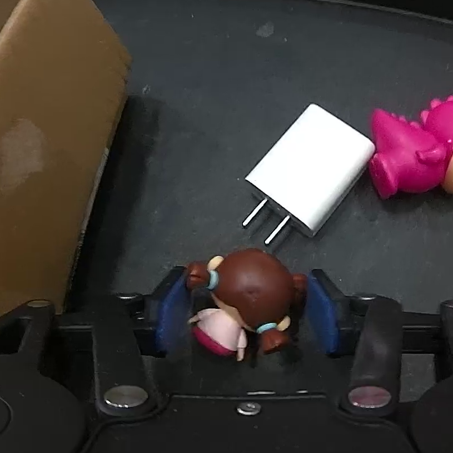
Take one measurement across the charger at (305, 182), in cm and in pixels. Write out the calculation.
Actual size ≈ 3.8 cm
Edges: (267, 152), (336, 207)
Size in pixels = √((336 - 267)² + (207 - 152)²) = 88 px
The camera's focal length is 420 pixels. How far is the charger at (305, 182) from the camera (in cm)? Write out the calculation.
Distance from the camera = focal length × actual size / size in pixels = 420 × 3.8 / 88 = 18.1 cm
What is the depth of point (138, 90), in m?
0.23
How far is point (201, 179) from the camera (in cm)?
20.2
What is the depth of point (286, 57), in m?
0.22
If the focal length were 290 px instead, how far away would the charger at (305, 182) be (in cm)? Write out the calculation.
Distance from the camera = focal length × actual size / size in pixels = 290 × 3.8 / 88 = 12.5 cm
